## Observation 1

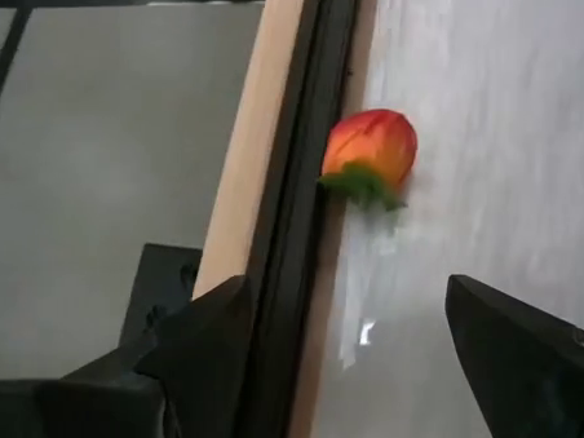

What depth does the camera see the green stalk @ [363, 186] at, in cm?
14.1 cm

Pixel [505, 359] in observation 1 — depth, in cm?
7.6 cm

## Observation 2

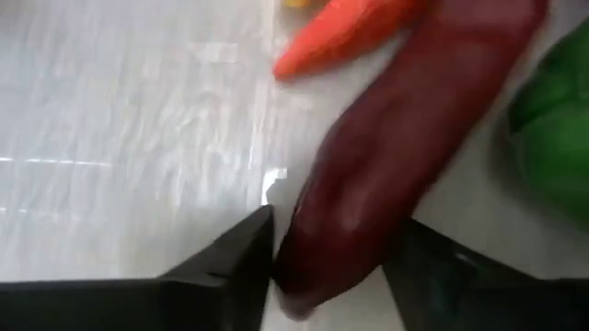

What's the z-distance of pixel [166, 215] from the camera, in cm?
11.6 cm

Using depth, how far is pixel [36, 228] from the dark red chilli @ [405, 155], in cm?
14.2 cm

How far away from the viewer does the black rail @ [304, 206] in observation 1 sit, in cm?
14.0 cm

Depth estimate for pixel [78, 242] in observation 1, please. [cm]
122.3 cm

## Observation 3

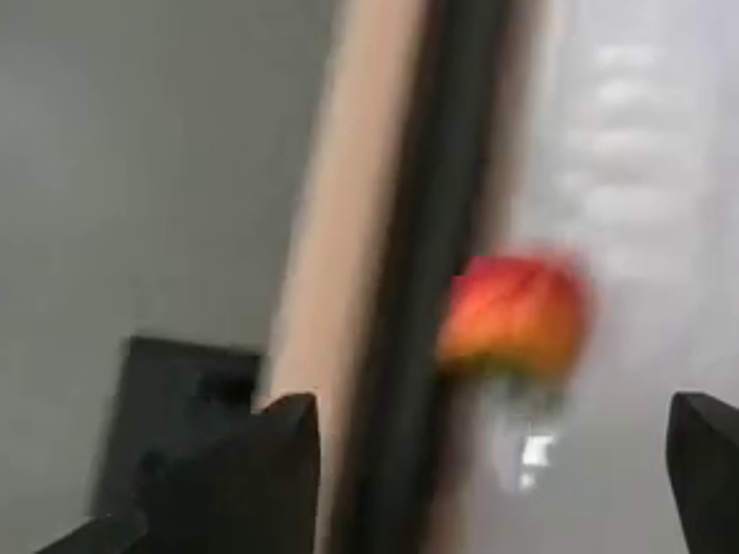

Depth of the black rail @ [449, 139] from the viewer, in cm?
18.5 cm

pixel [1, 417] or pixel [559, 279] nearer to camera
pixel [559, 279]

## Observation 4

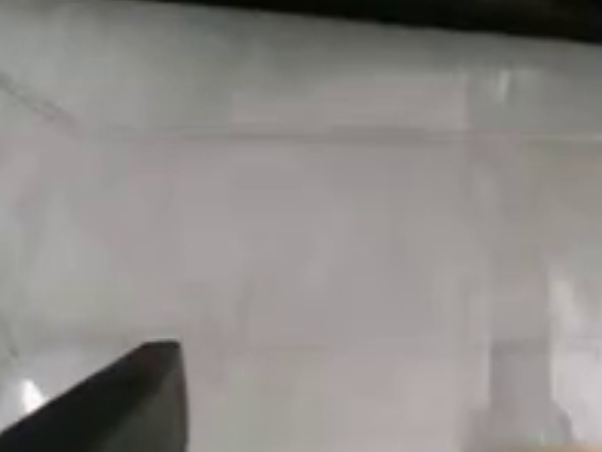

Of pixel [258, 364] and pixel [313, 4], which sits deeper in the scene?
pixel [313, 4]

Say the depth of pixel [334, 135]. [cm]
33.1 cm

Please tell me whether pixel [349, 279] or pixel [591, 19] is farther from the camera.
pixel [591, 19]

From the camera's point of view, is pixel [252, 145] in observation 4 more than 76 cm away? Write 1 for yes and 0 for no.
0

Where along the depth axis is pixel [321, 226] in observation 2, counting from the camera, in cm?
8.2 cm

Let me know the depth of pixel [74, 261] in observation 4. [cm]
30.6 cm

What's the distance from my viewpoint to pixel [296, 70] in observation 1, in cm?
16.3 cm

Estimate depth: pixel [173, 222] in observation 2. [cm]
11.6 cm

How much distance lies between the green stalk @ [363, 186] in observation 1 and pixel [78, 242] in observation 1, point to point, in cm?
125.8 cm

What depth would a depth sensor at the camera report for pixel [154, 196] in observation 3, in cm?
123.9 cm

